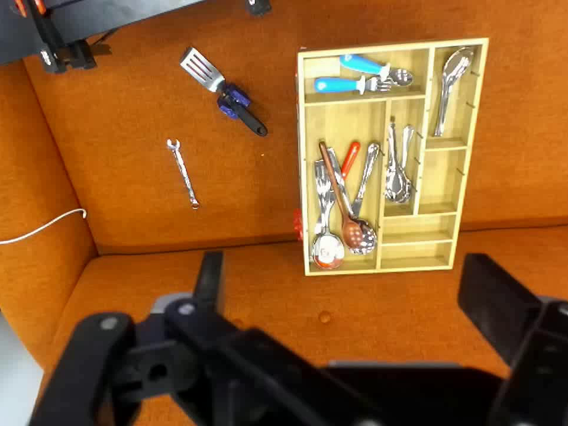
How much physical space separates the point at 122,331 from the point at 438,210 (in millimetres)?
835

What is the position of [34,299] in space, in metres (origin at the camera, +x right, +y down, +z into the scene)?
(-0.590, 0.204, 1.001)

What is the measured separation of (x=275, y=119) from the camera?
35.82 inches

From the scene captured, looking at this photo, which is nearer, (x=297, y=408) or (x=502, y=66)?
(x=297, y=408)

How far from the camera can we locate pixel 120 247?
1.05 m

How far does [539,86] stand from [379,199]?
377 mm

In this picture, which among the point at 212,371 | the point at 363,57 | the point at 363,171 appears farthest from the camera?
the point at 363,171

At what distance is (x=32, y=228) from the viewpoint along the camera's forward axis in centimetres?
93.0

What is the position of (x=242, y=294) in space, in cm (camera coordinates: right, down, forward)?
(-9.0, 17.7, 93.7)

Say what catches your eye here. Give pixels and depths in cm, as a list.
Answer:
- orange sofa [239, 177]: 97.0 cm
- silvery wrench [186, 177]: 96.5 cm
- pale cutlery tray [381, 265]: 93.0 cm
- spatula [244, 114]: 85.5 cm

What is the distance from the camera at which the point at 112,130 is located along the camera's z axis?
912 millimetres

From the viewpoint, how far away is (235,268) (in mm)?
996

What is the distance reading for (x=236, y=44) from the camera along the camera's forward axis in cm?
84.1

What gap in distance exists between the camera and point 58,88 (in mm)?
871

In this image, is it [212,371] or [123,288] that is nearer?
[212,371]

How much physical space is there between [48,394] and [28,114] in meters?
0.94

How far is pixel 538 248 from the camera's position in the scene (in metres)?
0.96

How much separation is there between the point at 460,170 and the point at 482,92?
0.577 feet
